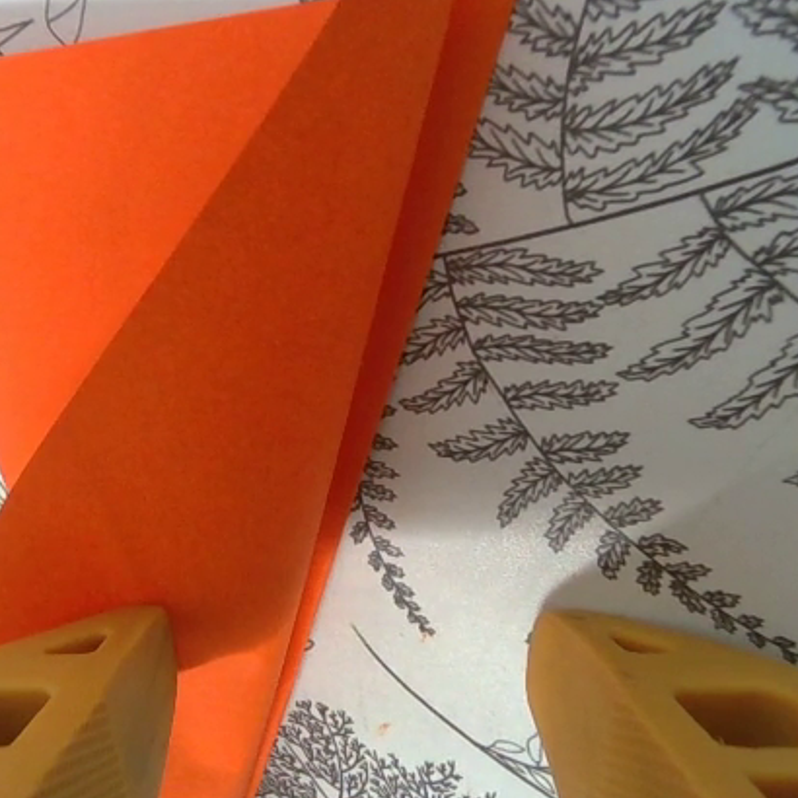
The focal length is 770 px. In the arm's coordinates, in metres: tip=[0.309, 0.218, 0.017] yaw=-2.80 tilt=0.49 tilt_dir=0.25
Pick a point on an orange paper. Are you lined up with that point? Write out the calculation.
Orange paper: pixel (224, 199)
Spot straight below the gripper: (390, 603)
Offset right in the image: about -0.012 m
Offset up in the image: about 0.054 m
Image right, in the arm's axes = (cos(yaw), sin(yaw)) = (cos(-2.80), sin(-2.80)) = (-0.942, -0.335)
Image up, in the arm's axes = (-sin(yaw), cos(yaw)) = (0.335, -0.942)
Move = offset right * image right + offset up * image up = -0.012 * (-0.942, -0.335) + 0.054 * (0.335, -0.942) = (0.029, -0.047) m
Target = tip + move = (0.309, 0.218) + (0.029, -0.047) = (0.338, 0.171) m
Length of the move = sqrt(0.029^2 + (-0.047)^2) = 0.055 m
Lined up (within 0.02 m)? 0.055 >= 0.02, so no
